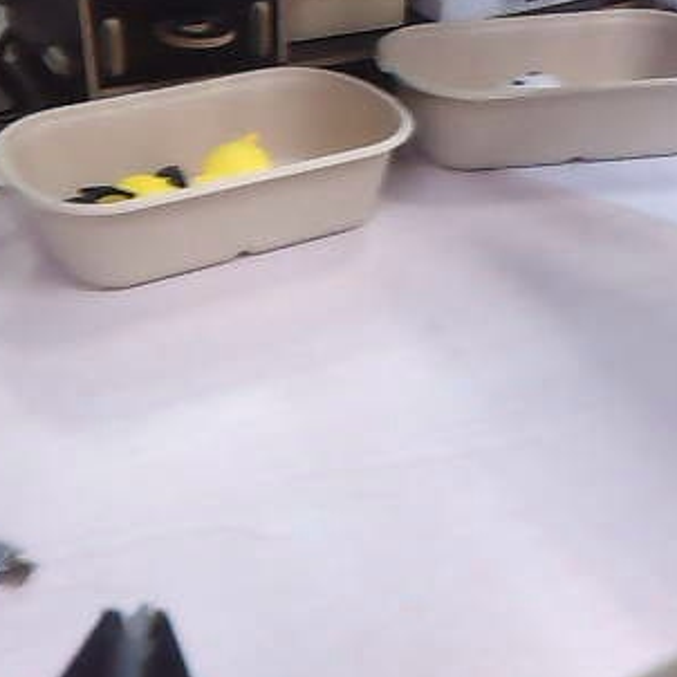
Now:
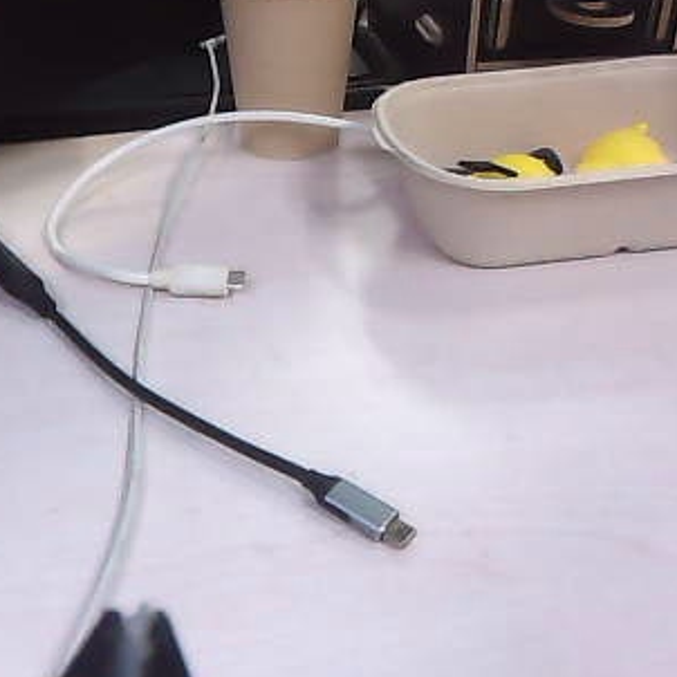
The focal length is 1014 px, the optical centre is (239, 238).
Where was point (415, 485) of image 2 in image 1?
[37, 517]
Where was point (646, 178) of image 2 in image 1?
[250, 184]
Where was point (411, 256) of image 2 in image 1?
[47, 287]
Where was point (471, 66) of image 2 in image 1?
[94, 93]
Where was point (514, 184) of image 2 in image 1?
[130, 206]
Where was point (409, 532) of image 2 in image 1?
[25, 568]
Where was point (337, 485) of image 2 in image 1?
out of view
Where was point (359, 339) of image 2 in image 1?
out of view
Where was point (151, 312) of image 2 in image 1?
out of view
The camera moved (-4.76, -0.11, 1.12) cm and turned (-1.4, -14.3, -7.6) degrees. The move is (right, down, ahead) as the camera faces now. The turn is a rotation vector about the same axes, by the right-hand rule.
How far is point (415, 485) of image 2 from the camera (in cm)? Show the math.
Match in image 1: (37, 517)
Lens distortion: small
Without the rotation = (37, 517) rotated by (1.4, 14.3, 7.6) degrees = (260, 473)
Shift in x = 260 - 415 = -155 px
Pixels from centre = 260 - 239 = 21 px
Depth = (focal length * move right - pixels from centre * move ahead) / shift = (1014 * (-4.76) - 21 * 1.12) / (-155) = (-4826.64 - 23.52) / (-155) = -4850.16 / (-155) = 31.3 cm
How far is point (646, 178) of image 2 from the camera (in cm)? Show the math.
Match in image 1: (250, 184)
Lens distortion: small
Without the rotation = (250, 184) rotated by (1.4, 14.3, 7.6) degrees = (518, 176)
Shift in x = 518 - 646 = -128 px
Pixels from centre = 518 - 239 = 279 px
Depth = (focal length * move right - pixels from centre * move ahead) / shift = (1014 * (-4.76) - 279 * 1.12) / (-128) = (-4826.64 - 312.48) / (-128) = -5139.12 / (-128) = 40.1 cm
